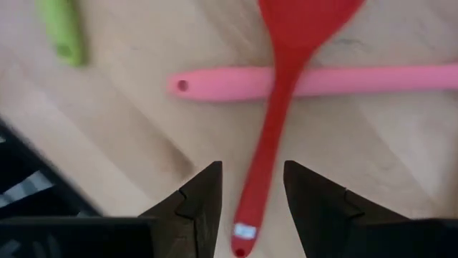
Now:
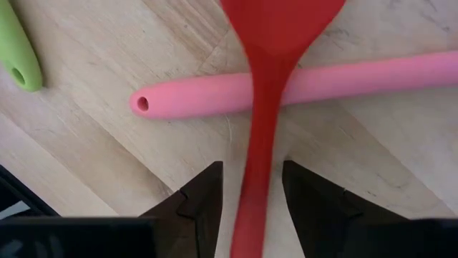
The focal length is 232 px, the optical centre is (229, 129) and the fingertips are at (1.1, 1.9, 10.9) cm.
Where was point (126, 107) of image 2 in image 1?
[162, 89]
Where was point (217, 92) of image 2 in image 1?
[246, 81]
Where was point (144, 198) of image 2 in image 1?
[165, 174]
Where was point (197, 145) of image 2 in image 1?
[222, 127]
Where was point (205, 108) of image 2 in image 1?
[237, 94]
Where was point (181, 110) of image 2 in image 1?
[217, 93]
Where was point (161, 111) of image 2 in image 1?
[198, 94]
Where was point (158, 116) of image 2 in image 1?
[194, 98]
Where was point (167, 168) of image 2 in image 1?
[193, 146]
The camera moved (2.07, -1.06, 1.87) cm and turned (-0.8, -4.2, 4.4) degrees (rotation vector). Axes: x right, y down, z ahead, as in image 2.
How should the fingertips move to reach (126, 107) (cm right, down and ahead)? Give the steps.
Same point in image 1: (162, 89)
Lens distortion: small
Without the rotation = (162, 89) rotated by (0.8, 4.2, -4.4) degrees = (177, 91)
Shift in x = 177 - 126 = 51 px
Pixels from centre = 177 - 229 = -52 px
Depth = (focal length * move right - pixels from centre * move ahead) / shift = (232 * 2.07 - (-52) * 1.87) / 51 = (480.24 - (-97.24)) / 51 = 577.48 / 51 = 11.3 cm
Right of the camera = (x - centre x) * depth / focal length = (126 - 229) * 11.3 / 232 = -5.0 cm
Down from the camera = (y - centre y) * depth / focal length = (107 - 129) * 11.3 / 232 = -1.1 cm
Offset = (right, down, depth) - fingertips = (-5.0, -1.1, 11.3) - (1.1, 1.9, 10.9) = (-6.1, -3.0, 0.4) cm
Would the fingertips close on that exact spot? no
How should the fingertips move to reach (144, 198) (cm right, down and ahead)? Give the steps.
Same point in image 1: (165, 174)
Lens distortion: small
Without the rotation = (165, 174) rotated by (0.8, 4.2, -4.4) degrees = (187, 174)
Shift in x = 187 - 144 = 43 px
Pixels from centre = 187 - 229 = -42 px
Depth = (focal length * move right - pixels from centre * move ahead) / shift = (232 * 2.07 - (-42) * 1.87) / 43 = (480.24 - (-78.54)) / 43 = 558.78 / 43 = 13.0 cm
Right of the camera = (x - centre x) * depth / focal length = (144 - 229) * 13.0 / 232 = -4.8 cm
Down from the camera = (y - centre y) * depth / focal length = (198 - 129) * 13.0 / 232 = 3.9 cm
Offset = (right, down, depth) - fingertips = (-4.8, 3.9, 13.0) - (1.1, 1.9, 10.9) = (-5.9, 2.0, 2.1) cm
Would the fingertips close on that exact spot? no
